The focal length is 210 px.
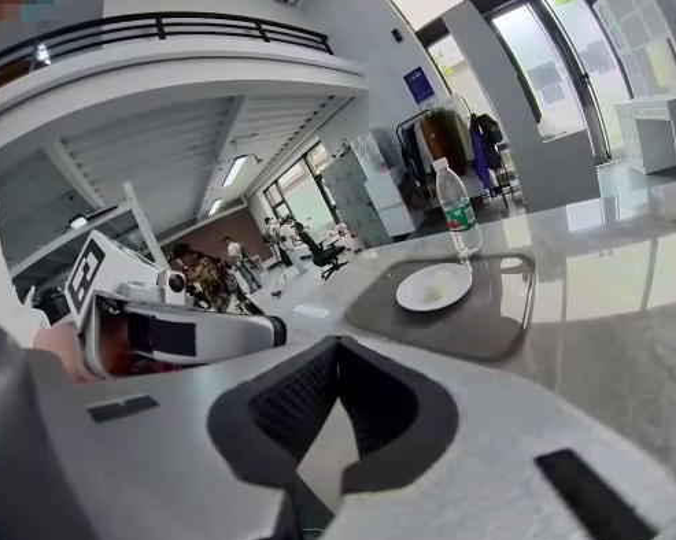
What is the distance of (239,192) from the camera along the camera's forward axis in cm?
448.9

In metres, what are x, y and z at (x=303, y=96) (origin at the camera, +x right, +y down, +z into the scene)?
(-0.541, -2.647, 2.477)

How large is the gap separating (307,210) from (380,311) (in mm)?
4828

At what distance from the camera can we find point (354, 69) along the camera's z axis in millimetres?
2223

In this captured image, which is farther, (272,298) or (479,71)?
(272,298)

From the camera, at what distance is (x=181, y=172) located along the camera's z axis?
2.661m

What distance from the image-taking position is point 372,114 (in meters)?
2.699

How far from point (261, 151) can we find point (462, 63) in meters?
3.951

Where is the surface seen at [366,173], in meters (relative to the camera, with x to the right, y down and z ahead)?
(0.453, -1.489, 2.946)

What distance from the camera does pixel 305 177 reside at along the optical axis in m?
4.547

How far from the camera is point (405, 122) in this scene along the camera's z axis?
2381mm

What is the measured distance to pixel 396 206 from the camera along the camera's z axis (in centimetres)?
282.3

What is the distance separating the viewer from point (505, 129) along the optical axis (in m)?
1.010

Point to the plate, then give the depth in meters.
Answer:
[432, 287], 0.408 meters

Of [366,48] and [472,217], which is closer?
[472,217]

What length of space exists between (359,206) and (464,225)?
3.179 m

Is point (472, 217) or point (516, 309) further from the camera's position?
point (472, 217)

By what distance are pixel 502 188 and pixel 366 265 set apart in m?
2.699
